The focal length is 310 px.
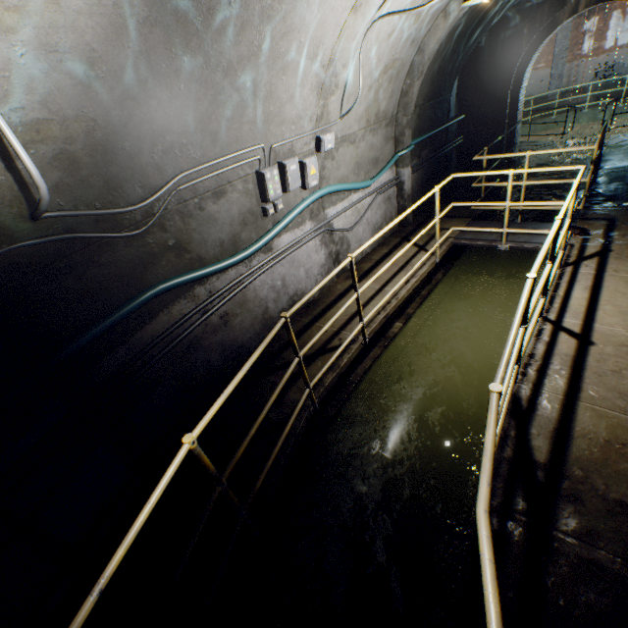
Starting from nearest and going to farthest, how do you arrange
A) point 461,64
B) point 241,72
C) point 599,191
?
1. point 241,72
2. point 599,191
3. point 461,64

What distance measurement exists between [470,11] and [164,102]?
617 centimetres

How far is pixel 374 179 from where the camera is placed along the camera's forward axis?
231 inches

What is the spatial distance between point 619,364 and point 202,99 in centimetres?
474

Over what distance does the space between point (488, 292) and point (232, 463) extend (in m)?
5.75

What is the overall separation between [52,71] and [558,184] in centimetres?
1247

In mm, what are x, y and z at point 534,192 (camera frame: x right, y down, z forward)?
(6851, -3769, 9766)

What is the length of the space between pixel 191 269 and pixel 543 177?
12376mm

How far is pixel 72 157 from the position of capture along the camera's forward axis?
2.20 meters

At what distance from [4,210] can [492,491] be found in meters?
3.95

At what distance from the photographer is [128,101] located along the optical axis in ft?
7.68

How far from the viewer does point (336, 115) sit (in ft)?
15.2

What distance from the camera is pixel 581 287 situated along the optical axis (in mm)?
4168

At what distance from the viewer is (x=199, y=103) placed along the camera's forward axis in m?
2.86

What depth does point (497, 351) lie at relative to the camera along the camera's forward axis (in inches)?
192

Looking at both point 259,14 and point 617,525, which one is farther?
point 259,14

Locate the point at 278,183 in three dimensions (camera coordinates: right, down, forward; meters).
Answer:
(-0.47, -1.71, 4.11)

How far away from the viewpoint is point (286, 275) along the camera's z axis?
4.89m

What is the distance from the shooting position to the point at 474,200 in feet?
25.0

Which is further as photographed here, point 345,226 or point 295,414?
point 345,226

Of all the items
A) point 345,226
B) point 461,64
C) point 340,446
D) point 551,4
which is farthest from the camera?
point 551,4

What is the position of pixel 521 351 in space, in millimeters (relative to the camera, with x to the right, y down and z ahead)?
(1963, 357, 2971)

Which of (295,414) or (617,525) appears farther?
(295,414)
